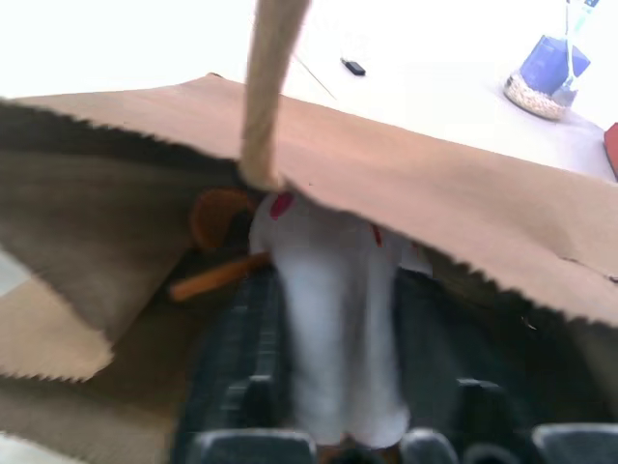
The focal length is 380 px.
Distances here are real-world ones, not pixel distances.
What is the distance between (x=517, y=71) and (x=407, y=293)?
1.593ft

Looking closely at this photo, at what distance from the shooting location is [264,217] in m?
0.092

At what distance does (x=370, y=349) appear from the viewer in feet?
0.256

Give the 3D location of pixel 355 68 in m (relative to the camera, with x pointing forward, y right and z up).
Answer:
(0.360, 0.048, 0.156)

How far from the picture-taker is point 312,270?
7.9cm

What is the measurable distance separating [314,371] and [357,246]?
1.09 inches

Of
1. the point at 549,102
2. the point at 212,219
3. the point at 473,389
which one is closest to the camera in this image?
the point at 473,389

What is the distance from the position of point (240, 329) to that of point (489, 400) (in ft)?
0.135

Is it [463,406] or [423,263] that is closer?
[463,406]

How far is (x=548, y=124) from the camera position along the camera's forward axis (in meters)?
0.455

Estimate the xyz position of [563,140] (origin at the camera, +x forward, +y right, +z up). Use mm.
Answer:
(427, 292, 105)

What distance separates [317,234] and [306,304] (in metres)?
0.016

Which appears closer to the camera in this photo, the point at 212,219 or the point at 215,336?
the point at 215,336

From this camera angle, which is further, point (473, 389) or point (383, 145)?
point (383, 145)

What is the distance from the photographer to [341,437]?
0.080m

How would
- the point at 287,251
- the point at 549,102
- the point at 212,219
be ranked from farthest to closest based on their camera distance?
the point at 549,102 → the point at 212,219 → the point at 287,251

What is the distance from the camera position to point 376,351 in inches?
3.08

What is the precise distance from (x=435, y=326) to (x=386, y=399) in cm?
2.1

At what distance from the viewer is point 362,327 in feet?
0.259

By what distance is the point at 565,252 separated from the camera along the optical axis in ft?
0.303

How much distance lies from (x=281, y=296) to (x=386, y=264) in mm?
25

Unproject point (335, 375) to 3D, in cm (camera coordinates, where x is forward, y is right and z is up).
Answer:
(7.8, 0.6, -2.9)

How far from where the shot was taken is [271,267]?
0.086 metres
